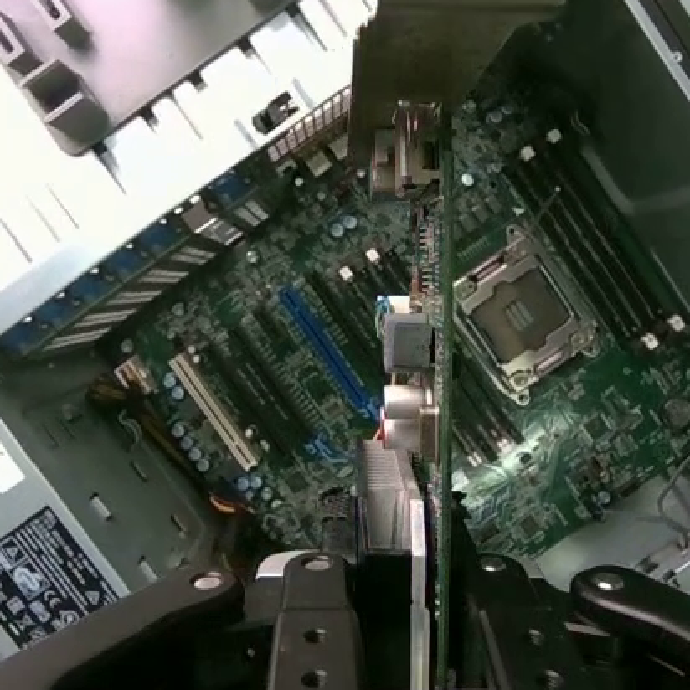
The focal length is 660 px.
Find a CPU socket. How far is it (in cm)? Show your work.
Location: (525, 320)
Edge pixels: (479, 266), (560, 365)
Size in pixels = √((560 − 479)² + (365 − 266)²) = 128 px
Physical size ≈ 8.3 cm
Distance = focal length × physical size / size in pixels = 660 × 8.3 / 128 = 42.8 cm
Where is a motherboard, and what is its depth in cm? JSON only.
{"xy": [580, 399], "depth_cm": 43.6}
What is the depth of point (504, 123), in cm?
42.5
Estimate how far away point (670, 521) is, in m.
0.45
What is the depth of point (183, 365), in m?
0.41
